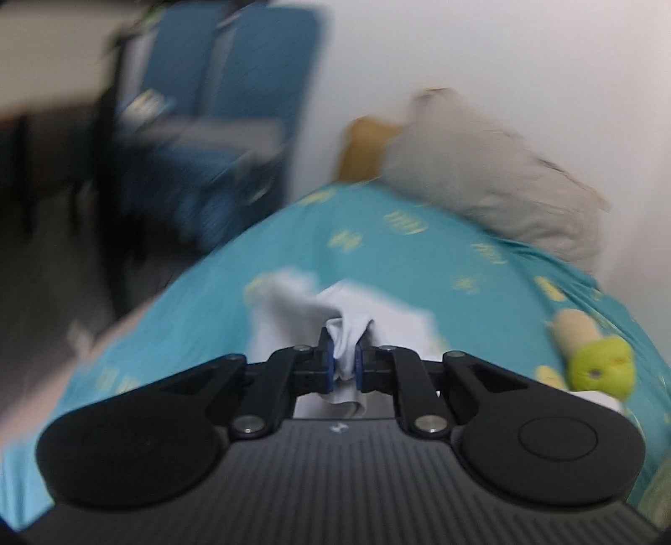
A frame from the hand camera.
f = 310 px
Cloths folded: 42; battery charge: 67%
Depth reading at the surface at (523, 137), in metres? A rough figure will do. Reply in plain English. 0.79 meters or so.
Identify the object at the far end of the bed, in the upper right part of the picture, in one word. pillow
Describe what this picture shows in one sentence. A black two-fingered gripper pinches a white cloth above a bed with a teal patterned sheet, with a pillow and a soft toy on the bed and blue chair-like furniture in the background.
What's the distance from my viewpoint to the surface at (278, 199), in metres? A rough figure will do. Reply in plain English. It's 1.00 meters away.
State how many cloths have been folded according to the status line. 42 cloths have been folded.
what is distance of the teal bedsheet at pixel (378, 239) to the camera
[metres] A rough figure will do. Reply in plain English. Approximately 0.52 meters.
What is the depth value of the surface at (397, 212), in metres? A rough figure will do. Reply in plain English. That's 0.67 meters.
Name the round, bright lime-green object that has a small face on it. a stuffed toy
